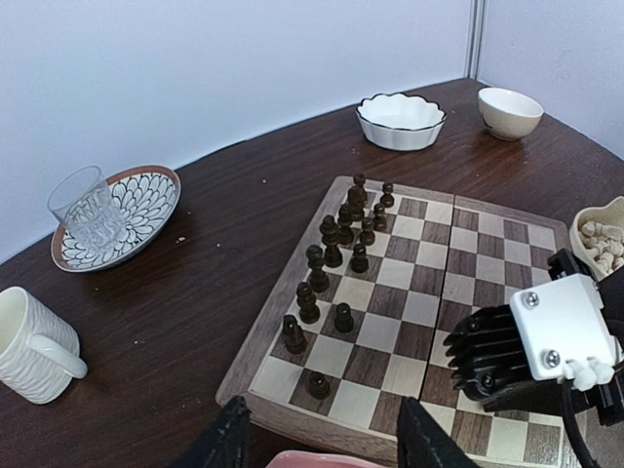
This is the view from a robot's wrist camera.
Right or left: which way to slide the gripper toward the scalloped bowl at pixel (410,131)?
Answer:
right
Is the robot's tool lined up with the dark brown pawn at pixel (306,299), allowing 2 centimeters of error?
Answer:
no
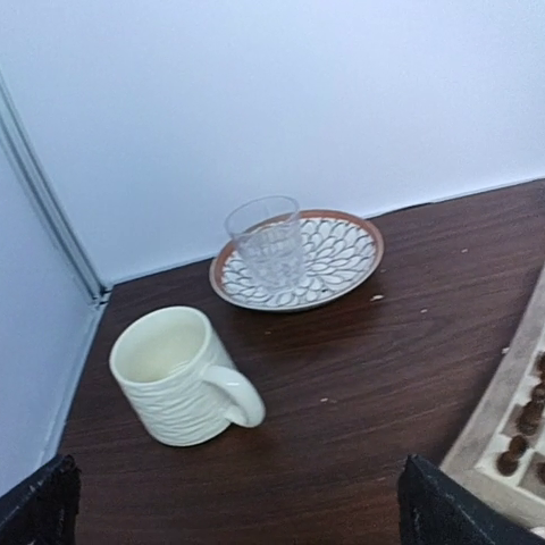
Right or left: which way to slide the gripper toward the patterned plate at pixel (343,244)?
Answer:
right
